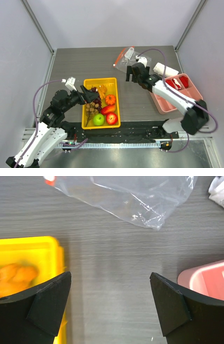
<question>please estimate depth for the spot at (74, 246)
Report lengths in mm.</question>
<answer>325 mm</answer>
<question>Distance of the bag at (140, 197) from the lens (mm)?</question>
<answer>312 mm</answer>
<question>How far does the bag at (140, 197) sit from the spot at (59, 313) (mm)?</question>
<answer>292 mm</answer>
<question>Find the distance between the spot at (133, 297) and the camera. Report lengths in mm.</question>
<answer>308 mm</answer>
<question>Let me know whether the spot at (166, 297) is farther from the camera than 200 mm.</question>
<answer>no</answer>
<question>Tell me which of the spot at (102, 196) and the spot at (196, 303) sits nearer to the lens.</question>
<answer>the spot at (196, 303)</answer>
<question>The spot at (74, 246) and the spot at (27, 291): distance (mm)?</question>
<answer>242 mm</answer>
